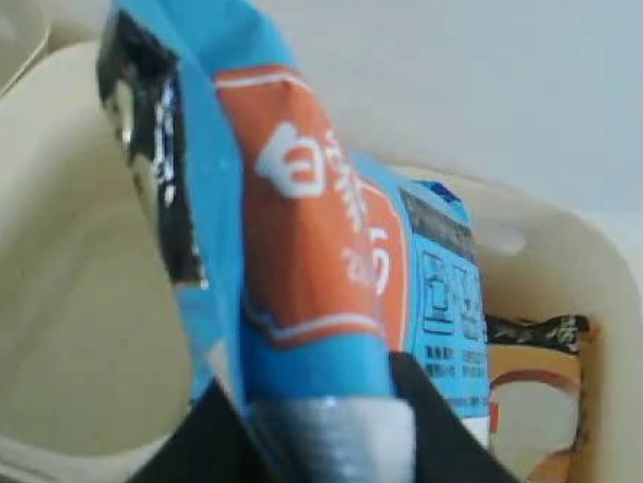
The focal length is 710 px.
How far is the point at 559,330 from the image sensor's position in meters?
0.419

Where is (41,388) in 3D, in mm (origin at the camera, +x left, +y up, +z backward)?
(171, -89, -441)

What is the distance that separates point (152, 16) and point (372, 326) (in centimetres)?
4.3

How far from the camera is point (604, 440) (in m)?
0.373

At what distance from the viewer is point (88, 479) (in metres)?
0.305

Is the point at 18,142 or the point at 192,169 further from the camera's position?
the point at 18,142

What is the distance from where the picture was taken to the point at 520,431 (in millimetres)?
392

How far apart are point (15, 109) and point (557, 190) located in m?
0.312

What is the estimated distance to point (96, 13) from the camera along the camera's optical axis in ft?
1.472

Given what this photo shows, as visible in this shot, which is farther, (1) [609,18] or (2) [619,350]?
(2) [619,350]

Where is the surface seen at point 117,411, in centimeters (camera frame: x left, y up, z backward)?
(12.4, -10.3, -43.9)

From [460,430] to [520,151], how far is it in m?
0.328

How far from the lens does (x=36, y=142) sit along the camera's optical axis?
0.432m

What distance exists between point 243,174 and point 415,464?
0.039 metres

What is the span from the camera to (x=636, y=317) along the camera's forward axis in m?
0.374

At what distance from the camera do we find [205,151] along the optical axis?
0.080m

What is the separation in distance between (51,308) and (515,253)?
0.994 feet

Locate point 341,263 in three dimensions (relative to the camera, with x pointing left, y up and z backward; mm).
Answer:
(-2, -2, -79)

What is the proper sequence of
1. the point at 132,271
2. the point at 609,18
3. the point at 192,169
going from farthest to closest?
the point at 132,271
the point at 609,18
the point at 192,169

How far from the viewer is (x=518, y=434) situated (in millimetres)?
392

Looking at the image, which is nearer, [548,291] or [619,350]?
[619,350]

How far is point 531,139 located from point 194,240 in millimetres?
340

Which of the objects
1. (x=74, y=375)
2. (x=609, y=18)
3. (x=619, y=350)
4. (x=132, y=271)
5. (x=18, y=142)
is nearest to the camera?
(x=609, y=18)
